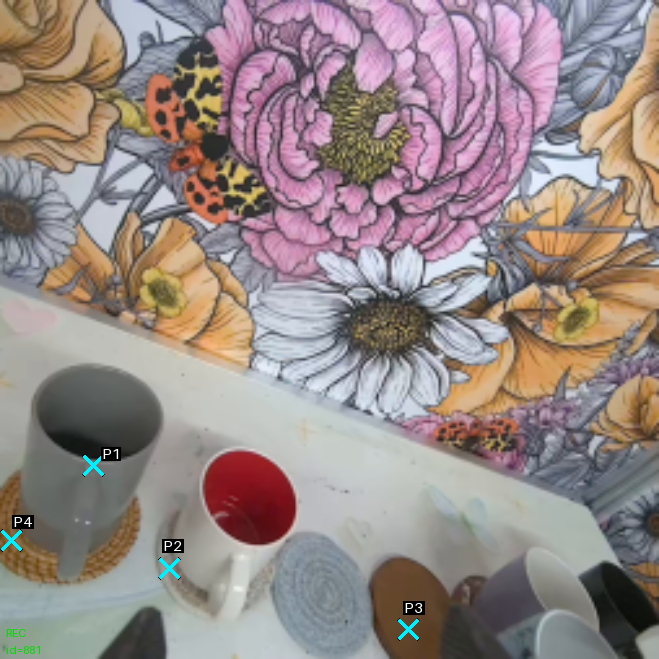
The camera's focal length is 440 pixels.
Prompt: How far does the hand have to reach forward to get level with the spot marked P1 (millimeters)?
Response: 157

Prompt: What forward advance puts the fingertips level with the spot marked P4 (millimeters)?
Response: 182

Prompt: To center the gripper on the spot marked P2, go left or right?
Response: left

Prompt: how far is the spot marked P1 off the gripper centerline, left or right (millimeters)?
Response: left by 125

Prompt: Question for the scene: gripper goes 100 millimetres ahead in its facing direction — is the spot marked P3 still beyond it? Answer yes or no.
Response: Yes

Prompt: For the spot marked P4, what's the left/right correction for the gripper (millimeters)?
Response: left by 212

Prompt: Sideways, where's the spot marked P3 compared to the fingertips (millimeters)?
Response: right by 103

